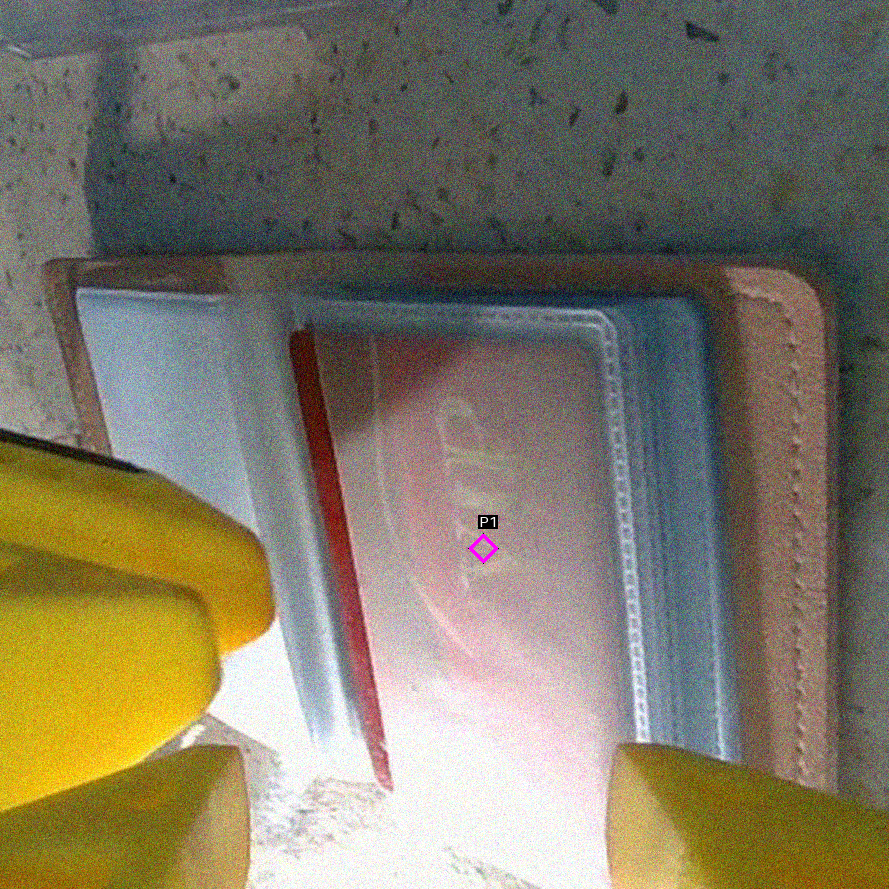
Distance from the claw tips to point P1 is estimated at 5 cm.
